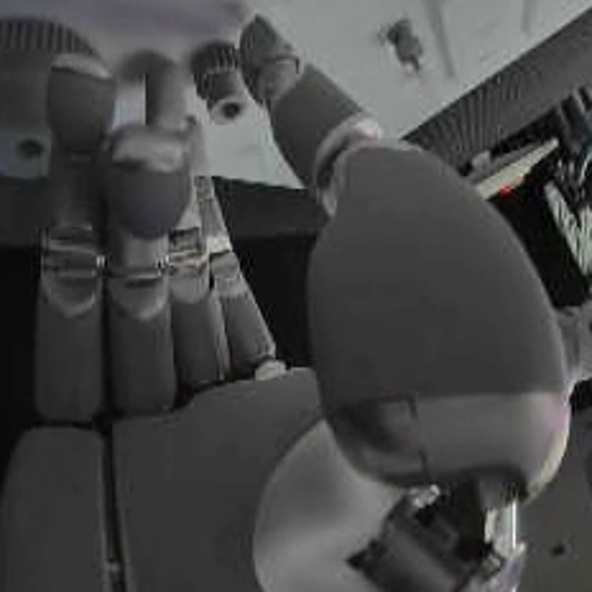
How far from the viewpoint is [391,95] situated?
0.696ft

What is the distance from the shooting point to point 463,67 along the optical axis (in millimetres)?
198

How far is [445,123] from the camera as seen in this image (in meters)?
0.34

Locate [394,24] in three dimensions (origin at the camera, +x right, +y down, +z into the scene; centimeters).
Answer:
(4.9, -10.2, 13.8)

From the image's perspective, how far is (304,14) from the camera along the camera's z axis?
113 millimetres

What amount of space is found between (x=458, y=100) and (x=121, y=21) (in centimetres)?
30.7

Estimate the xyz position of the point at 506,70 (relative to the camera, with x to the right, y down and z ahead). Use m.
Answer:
(0.203, -0.157, 0.256)

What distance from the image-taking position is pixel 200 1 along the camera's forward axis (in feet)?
0.30

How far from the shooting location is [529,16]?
0.17 m

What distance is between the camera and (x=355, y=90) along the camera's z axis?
0.18 m

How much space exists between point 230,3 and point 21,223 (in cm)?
18.2

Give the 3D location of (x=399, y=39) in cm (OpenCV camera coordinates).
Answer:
(5.2, -9.6, 14.0)

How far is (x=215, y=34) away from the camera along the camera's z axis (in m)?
0.11

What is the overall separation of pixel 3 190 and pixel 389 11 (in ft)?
0.70

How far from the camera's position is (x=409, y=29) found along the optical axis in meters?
0.14
